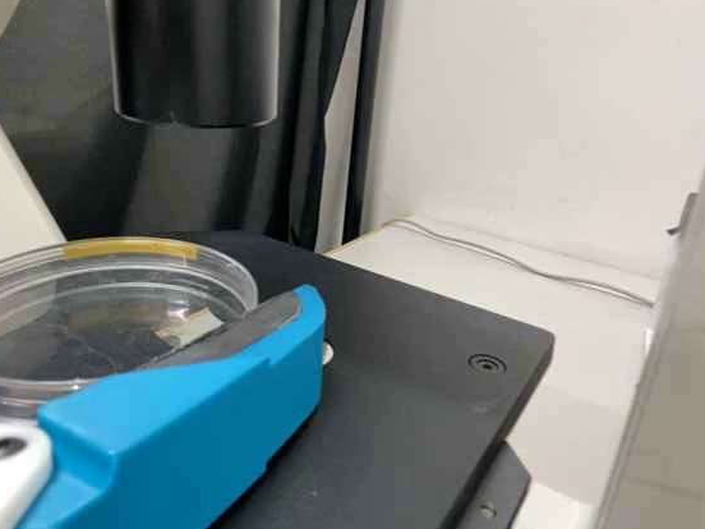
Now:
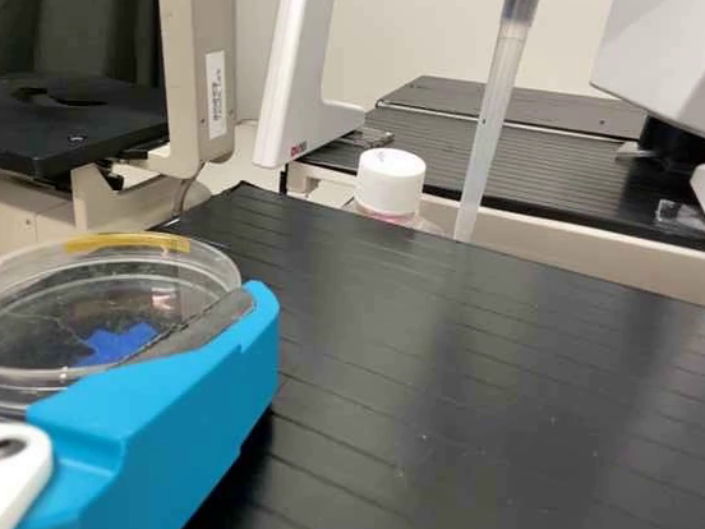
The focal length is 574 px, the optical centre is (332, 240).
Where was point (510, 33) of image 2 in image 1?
out of view
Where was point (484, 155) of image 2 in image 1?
out of view
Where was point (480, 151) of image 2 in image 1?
out of view
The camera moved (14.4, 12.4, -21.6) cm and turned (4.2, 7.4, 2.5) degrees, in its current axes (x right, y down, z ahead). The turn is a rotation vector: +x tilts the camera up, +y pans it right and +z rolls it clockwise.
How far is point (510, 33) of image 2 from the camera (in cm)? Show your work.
In image 1: out of view, so can't triangulate
Depth by eye ≈ 30.0 cm
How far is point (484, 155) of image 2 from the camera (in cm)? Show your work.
In image 1: out of view, so can't triangulate
Depth by eye ≈ 31.6 cm
